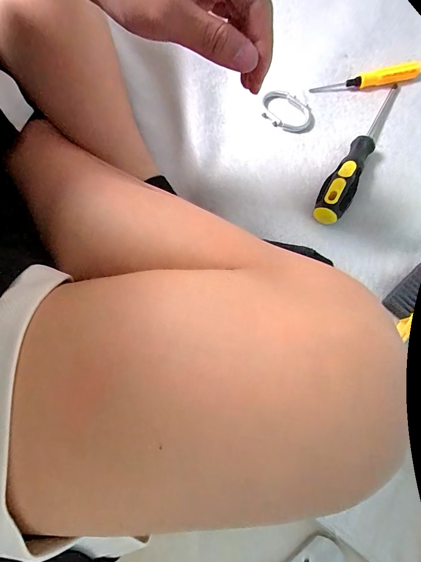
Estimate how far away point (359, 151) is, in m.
0.321
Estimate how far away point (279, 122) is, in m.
0.364
